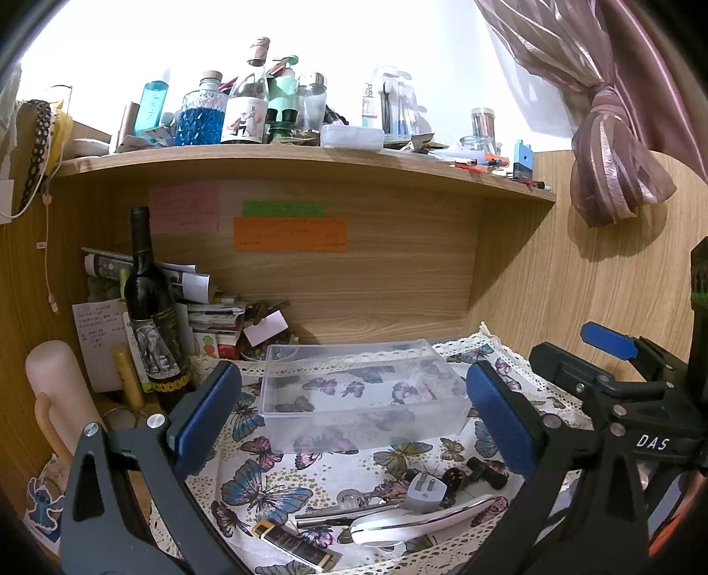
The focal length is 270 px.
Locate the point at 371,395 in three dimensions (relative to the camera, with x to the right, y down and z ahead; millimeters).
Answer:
(28, 174, 408)

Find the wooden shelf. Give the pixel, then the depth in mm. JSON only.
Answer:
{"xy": [305, 160], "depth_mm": 261}

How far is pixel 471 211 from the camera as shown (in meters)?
0.566

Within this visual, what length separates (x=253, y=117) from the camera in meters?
0.248

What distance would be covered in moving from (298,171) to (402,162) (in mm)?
147

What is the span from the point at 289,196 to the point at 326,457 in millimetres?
414

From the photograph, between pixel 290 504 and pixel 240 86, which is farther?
pixel 240 86

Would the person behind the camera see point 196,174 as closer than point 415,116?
Yes

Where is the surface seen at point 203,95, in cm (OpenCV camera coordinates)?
(-17.8, -22.5, 22.6)

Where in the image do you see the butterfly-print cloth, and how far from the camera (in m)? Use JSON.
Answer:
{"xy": [265, 491], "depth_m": 0.219}

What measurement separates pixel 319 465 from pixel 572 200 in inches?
19.19

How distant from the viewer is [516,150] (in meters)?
0.390

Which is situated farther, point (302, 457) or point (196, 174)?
point (196, 174)

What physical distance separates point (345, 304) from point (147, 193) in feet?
1.479

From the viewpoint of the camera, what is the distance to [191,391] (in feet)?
1.063

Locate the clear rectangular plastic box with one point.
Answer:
[361, 394]

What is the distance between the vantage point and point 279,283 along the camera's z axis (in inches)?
19.52

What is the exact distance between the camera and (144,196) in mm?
368

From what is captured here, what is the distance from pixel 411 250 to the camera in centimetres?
55.4

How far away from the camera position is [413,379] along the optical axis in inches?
17.93
